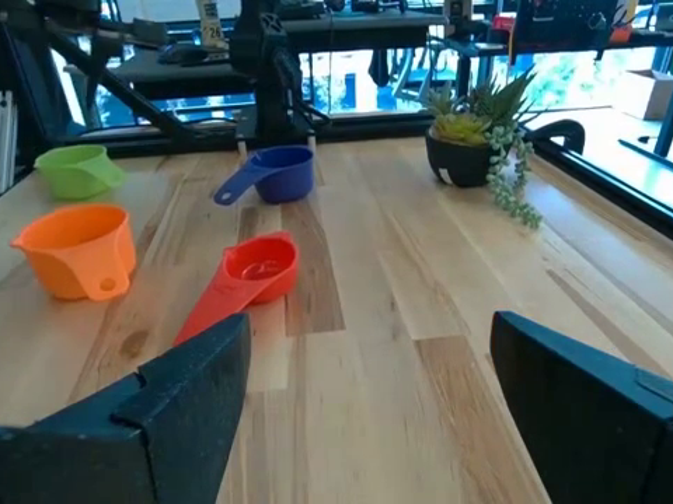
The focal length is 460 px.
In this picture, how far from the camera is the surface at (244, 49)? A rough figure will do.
It's 62 cm away.

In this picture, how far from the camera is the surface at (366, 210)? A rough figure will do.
About 51 cm.

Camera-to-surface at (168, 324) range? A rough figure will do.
Somewhere near 35 cm.

